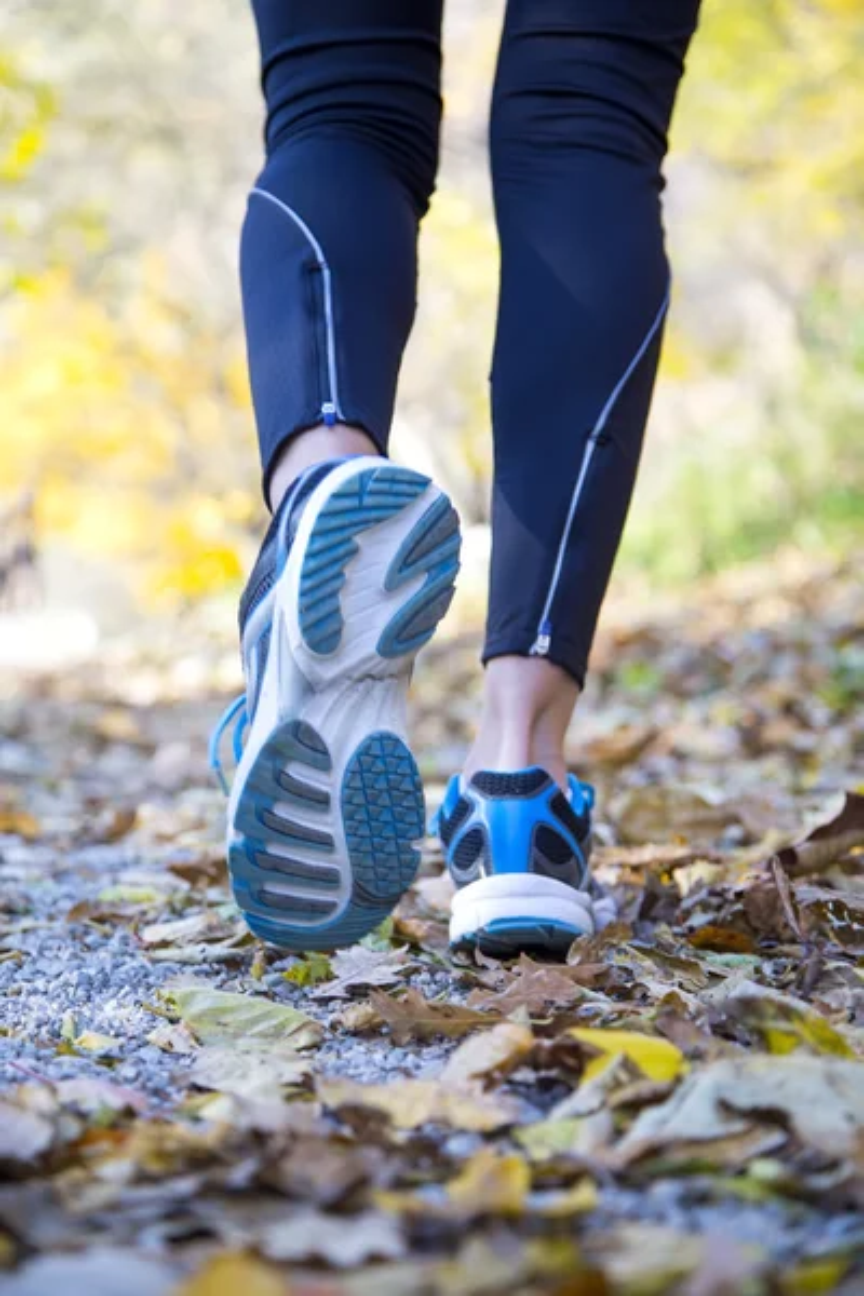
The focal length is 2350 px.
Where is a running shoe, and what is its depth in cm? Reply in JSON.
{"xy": [333, 703], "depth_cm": 119.4}
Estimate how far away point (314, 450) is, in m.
1.24
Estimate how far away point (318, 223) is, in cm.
128.5
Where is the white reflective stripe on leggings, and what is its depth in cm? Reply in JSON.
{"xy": [579, 487], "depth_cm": 133.1}
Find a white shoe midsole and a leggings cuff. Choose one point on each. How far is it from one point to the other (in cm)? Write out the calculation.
White shoe midsole: pixel (335, 677), depth ≈ 119.1 cm
Leggings cuff: pixel (309, 426), depth ≈ 124.2 cm
Gap across the image ≈ 13.3 cm
Depth gap = 124.2 - 119.1 = 5.1 cm
Total distance = sqrt(gap across the image^2 + depth gap^2) = sqrt(13.3^2 + 5.1^2) = 14.2 cm
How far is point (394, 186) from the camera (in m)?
1.32
